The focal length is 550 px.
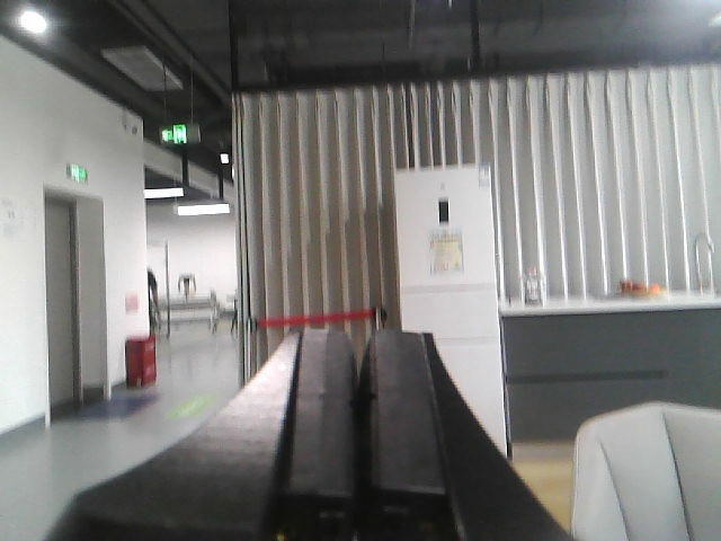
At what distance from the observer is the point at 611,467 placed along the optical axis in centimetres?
106.0

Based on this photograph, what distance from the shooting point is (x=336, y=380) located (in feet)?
0.32

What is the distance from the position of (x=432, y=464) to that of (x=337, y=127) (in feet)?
13.48

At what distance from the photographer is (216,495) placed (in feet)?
0.22

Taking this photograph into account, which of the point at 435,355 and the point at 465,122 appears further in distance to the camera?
the point at 465,122

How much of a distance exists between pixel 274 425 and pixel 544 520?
0.04m

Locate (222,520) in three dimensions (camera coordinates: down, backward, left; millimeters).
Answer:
(31, -62, 16)

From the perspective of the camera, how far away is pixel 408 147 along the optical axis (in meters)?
4.03

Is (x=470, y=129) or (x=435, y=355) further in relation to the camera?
(x=470, y=129)

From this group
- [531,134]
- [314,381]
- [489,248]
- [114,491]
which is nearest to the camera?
[114,491]

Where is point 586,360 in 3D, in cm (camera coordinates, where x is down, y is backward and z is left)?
(68.6, -333.2, -134.8)

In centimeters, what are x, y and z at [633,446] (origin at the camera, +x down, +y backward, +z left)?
(39.1, -108.4, -52.9)

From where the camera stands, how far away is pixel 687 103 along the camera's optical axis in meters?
3.78

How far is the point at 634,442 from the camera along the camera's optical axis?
3.576ft

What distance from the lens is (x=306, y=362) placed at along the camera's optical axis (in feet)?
0.34

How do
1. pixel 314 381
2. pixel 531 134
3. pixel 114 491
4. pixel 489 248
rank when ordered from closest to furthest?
pixel 114 491 < pixel 314 381 < pixel 489 248 < pixel 531 134

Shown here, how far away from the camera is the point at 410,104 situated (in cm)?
404.6

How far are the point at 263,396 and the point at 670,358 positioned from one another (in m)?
3.78

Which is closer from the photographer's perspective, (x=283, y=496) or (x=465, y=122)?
(x=283, y=496)

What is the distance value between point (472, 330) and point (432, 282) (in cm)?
36.7

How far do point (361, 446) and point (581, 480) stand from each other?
1.11 m

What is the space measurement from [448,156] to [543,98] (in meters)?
0.77

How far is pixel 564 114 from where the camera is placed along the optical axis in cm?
389.5
